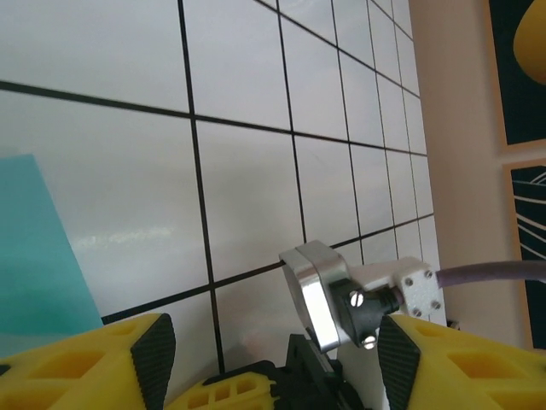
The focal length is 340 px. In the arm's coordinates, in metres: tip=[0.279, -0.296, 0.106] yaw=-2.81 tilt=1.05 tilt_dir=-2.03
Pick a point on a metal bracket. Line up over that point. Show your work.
Metal bracket: at (317, 295)
Going straight down, the gripper lands at: (112, 307)
Gap right in the image ≈ 0.044 m
Gap up in the image ≈ 0.007 m
Image right, in the arm's axes = (cos(yaw), sin(yaw)) = (cos(-2.81), sin(-2.81)) = (-0.946, -0.326)
Image up, in the arm's axes = (-sin(yaw), cos(yaw)) = (0.326, -0.946)
Move = gap right × image right + gap up × image up = 0.044 × (-0.946, -0.326) + 0.007 × (0.326, -0.946) = (-0.039, -0.021) m
Target = tip + move = (0.279, -0.296) + (-0.039, -0.021) = (0.240, -0.317) m
Length of the move = √((-0.039)² + (-0.021)²) = 0.044 m
Lined up before the move (within 0.02 m)? 0.044 ≥ 0.02, so no
